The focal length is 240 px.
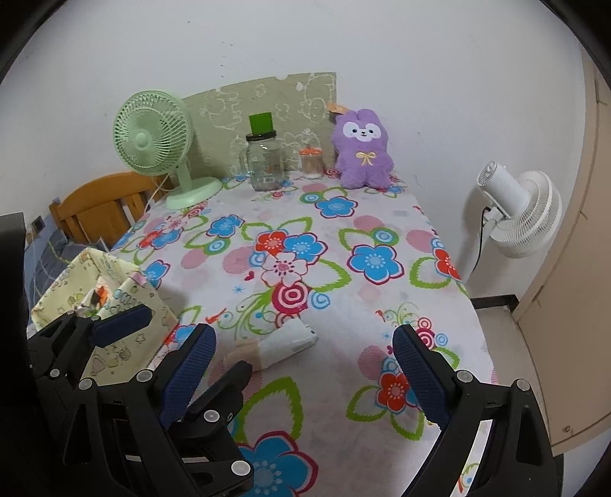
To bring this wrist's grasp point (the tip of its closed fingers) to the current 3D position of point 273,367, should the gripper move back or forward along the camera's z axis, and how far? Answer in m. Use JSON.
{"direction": "forward", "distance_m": 0.093}

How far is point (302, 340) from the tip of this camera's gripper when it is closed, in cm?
10.3

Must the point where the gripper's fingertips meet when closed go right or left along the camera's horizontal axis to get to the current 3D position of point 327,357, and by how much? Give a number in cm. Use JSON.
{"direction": "right", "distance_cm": 2.3}

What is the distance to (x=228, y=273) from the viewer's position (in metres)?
0.336

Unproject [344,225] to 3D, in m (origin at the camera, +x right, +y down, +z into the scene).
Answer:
(0.072, -0.064, 0.406)

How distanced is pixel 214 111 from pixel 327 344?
2.185 feet

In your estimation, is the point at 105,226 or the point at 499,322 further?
the point at 499,322

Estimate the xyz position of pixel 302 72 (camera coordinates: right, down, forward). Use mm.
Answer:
(-3, -493, 466)

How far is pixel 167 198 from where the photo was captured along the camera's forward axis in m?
0.575

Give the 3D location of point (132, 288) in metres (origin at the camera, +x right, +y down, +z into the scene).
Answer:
(-0.179, 0.027, 0.198)

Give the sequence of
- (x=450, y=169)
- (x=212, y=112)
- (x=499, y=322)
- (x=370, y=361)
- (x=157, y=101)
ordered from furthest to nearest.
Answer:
(x=499, y=322), (x=450, y=169), (x=212, y=112), (x=157, y=101), (x=370, y=361)

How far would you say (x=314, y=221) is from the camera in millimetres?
423

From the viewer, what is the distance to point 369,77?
456 mm

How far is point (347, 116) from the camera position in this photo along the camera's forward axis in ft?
1.656

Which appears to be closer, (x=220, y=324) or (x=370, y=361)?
(x=370, y=361)

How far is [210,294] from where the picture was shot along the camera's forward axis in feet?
1.009

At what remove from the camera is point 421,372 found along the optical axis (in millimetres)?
80

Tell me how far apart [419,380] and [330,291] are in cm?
21.4

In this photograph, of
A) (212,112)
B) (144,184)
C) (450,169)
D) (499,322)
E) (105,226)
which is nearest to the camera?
(212,112)

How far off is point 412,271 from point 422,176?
470 mm

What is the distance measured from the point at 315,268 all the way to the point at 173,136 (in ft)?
1.363

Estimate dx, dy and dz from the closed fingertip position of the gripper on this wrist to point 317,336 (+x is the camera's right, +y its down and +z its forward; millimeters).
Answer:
(14, 44, 117)

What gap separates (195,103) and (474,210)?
978 millimetres

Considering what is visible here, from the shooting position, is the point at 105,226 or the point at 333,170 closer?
the point at 333,170

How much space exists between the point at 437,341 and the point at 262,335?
197 mm

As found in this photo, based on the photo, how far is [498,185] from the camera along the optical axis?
431mm

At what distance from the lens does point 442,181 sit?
620 millimetres
